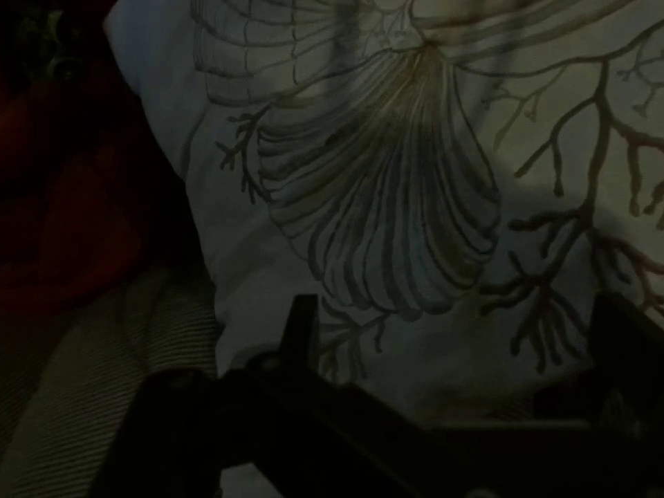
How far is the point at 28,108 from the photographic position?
44.3cm

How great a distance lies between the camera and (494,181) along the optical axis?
0.227 m

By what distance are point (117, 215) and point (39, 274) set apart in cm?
10.4

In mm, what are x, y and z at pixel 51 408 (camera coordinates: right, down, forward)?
(-258, 147, 484)

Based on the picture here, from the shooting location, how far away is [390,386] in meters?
0.253

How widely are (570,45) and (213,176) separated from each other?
218 millimetres

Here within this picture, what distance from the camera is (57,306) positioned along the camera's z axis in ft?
1.758

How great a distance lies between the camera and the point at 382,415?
3.55 inches

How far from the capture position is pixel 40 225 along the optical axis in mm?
489

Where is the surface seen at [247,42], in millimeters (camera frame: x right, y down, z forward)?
(-49, -121, 302)

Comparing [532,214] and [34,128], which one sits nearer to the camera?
[532,214]

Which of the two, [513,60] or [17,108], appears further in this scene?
[17,108]

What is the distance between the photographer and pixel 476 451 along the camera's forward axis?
0.087m

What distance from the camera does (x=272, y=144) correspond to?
29.4cm

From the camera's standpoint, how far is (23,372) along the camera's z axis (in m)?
0.534

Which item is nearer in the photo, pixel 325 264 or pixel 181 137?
pixel 325 264

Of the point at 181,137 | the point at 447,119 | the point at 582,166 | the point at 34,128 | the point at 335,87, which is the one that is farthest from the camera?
the point at 34,128

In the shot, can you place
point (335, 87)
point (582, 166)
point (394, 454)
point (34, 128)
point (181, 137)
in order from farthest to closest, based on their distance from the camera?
point (34, 128), point (181, 137), point (335, 87), point (582, 166), point (394, 454)

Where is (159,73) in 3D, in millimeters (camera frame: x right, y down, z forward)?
(-122, -125, 370)

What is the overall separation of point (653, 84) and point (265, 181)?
0.199 meters

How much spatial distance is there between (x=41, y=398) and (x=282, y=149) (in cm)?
38.8

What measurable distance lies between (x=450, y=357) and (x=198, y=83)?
0.234m

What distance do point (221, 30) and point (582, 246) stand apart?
0.795ft
